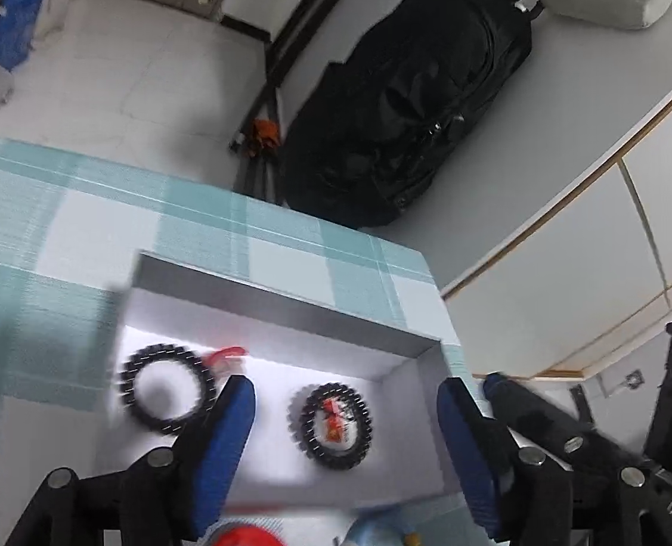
**Give the depth of point column 469, row 231 relative to the camera.**
46.9cm.

**Give the depth of the black backpack @ column 403, row 115 relative to the camera.**
42.6cm.

**Give the depth of point column 312, row 45 relative to the camera.**
115.2cm.

**Give the depth of the open grey box @ column 285, row 300 relative to the camera.**
17.7cm.

**Give the depth of point column 325, row 89 relative to the camera.**
55.3cm.

**Give the depth of point column 652, row 371 relative to the camera.**
120.5cm.

**What's the camera depth reading for point column 377, row 477?**
20.3cm.

**Tell me how far into the scene point column 344, row 135 sits, measured from the camera.**
47.7cm.

